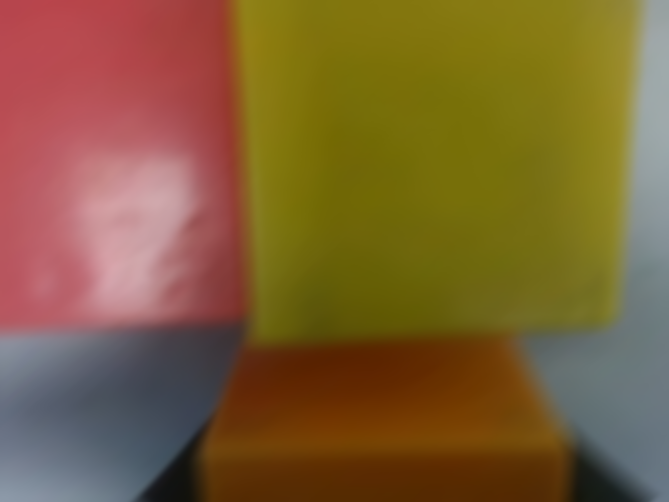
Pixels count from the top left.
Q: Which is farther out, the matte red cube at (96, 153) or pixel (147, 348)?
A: pixel (147, 348)
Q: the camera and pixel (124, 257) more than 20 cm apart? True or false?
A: False.
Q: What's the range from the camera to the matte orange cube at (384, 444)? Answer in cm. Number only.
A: 8.4
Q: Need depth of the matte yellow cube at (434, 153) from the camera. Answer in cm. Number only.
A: 7.7
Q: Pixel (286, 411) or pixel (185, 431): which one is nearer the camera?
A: pixel (286, 411)
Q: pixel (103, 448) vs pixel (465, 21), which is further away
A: pixel (103, 448)
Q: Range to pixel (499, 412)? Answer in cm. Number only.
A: 8.9
